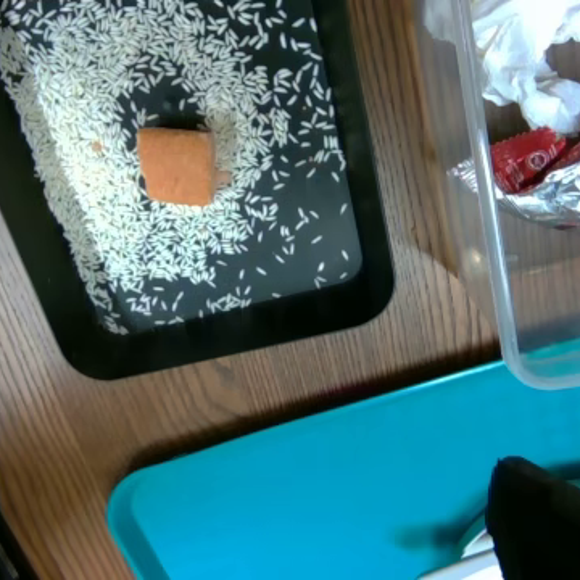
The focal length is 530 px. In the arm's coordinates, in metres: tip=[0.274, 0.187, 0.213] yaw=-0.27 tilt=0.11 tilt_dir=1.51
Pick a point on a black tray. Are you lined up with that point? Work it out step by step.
Black tray: at (313, 313)
Where the gripper would land: (249, 220)
Gap right in the picture ≈ 0.038 m
Gap up in the picture ≈ -0.052 m
Picture right, in the arm's axes = (cos(yaw), sin(yaw)) = (cos(-0.27), sin(-0.27)) = (0.964, -0.267)
Picture up, in the arm's axes = (-sin(yaw), cos(yaw)) = (0.267, 0.964)
Move = gap right · picture right + gap up · picture up = 0.038 · (0.964, -0.267) + (-0.052) · (0.267, 0.964) = (0.023, -0.060) m
New position = tip + move = (0.274, 0.187) + (0.023, -0.060) = (0.297, 0.127) m
Length of the move = √(0.023² + (-0.060)²) = 0.064 m
Lined up (within 0.02 m)? 0.064 ≥ 0.02, so no
